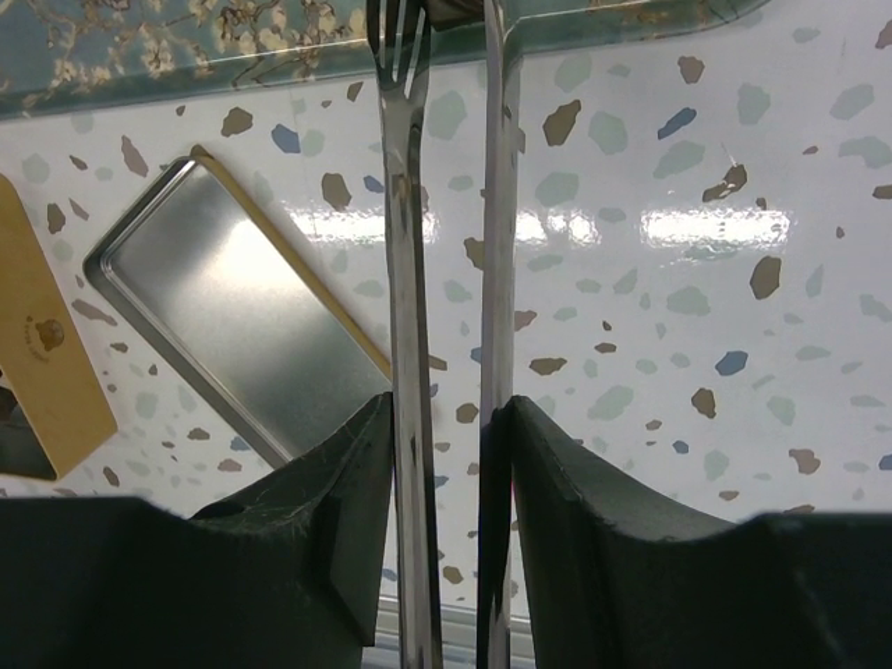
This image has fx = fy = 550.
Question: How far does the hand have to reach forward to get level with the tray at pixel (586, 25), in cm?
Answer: Approx. 13.6 cm

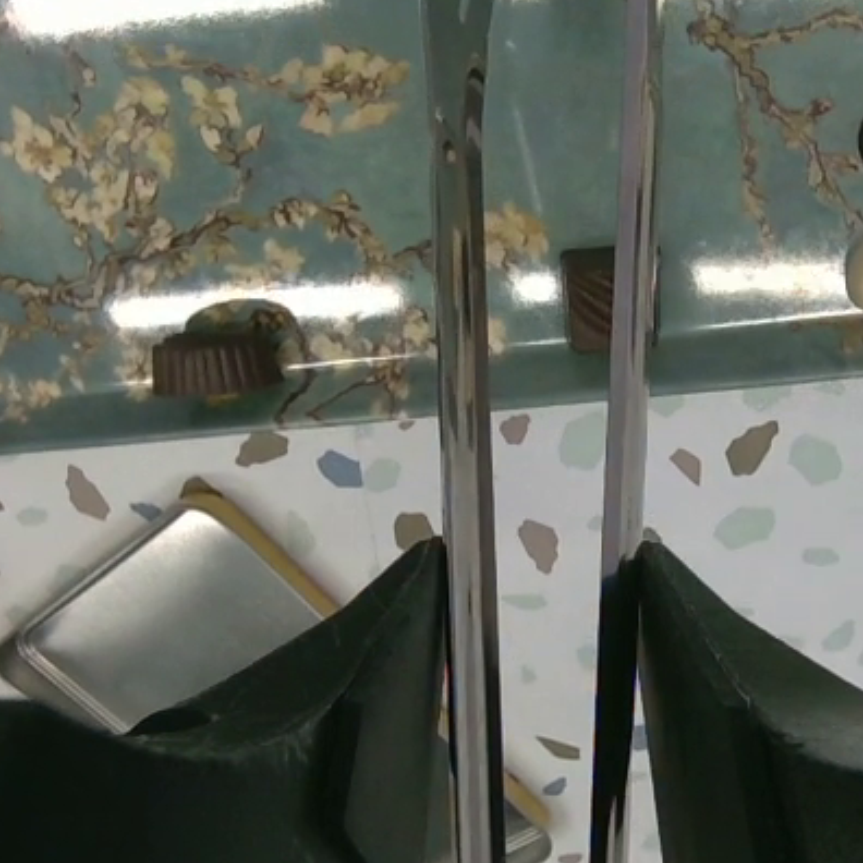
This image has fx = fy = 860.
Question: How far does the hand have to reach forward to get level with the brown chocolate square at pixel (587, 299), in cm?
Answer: Approx. 9.3 cm

